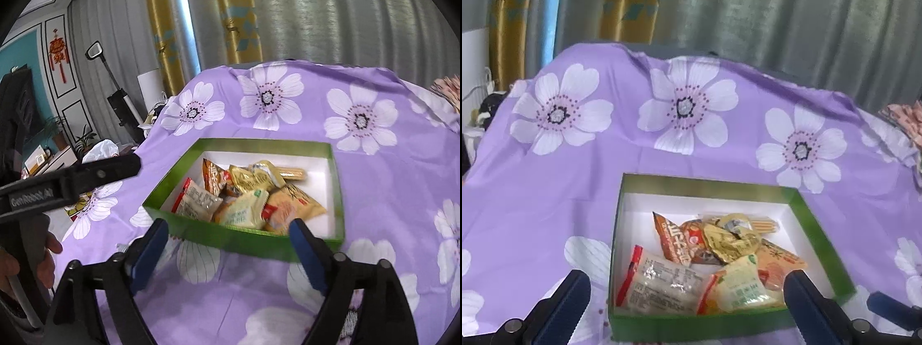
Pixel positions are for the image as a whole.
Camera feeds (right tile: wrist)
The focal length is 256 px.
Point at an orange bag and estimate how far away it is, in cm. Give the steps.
Position in the image: (676, 241)
Endpoints: (660, 242), (684, 235)
Size in pixels = √((684 − 660)² + (242 − 235)²) = 25 px
Real size ≈ 2.8 cm
Depth = focal length × real size / size in pixels = 256 × 2.8 / 25 = 28.7 cm
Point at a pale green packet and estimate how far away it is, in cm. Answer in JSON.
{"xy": [742, 286], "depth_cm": 25.4}
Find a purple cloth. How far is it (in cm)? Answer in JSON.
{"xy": [524, 207], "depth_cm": 32.1}
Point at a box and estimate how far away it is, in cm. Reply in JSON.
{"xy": [691, 325], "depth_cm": 20.6}
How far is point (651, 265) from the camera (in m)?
0.261
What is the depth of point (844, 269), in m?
0.260
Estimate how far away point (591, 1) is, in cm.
69.2
